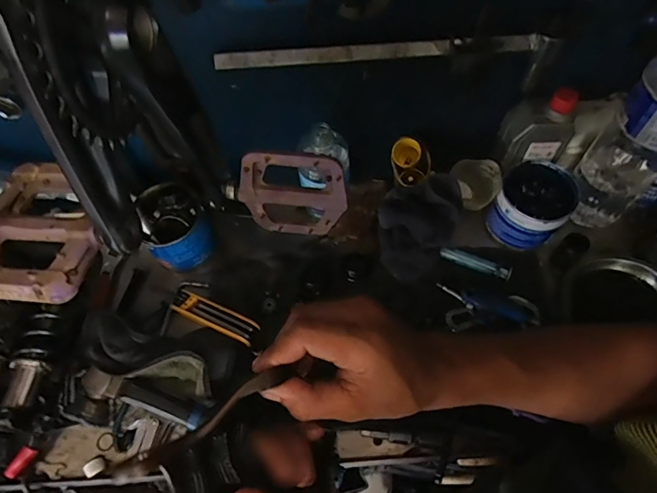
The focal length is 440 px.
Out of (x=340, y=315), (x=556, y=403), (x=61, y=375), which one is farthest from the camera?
(x=61, y=375)

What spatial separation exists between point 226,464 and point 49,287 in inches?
6.73

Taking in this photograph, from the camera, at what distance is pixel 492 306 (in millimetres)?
594

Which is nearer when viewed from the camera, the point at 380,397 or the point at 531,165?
the point at 380,397

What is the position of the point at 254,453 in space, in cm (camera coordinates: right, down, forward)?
(-5.0, 13.9, 29.9)

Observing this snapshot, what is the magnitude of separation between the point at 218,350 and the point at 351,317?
34.1cm

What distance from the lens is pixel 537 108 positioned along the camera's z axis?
1.963 ft

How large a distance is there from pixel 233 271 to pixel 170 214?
12.0 cm

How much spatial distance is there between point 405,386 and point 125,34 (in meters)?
0.265

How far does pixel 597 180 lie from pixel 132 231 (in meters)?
0.633

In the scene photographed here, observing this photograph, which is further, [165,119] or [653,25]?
[653,25]

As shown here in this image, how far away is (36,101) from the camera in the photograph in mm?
227

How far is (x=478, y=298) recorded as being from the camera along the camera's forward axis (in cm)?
59.7

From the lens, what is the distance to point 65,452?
1.841 ft

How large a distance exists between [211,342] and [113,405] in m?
0.144

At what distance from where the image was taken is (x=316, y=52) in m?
0.510

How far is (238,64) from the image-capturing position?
50.9 centimetres

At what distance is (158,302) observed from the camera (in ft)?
2.114

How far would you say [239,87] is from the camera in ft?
1.861

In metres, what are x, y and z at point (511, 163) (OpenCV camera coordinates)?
(0.261, -0.119, 0.636)

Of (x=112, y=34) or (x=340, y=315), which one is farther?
(x=340, y=315)

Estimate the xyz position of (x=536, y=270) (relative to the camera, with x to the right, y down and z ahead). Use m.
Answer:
(0.311, 0.036, 0.664)

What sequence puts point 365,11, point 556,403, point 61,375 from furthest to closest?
point 61,375, point 365,11, point 556,403
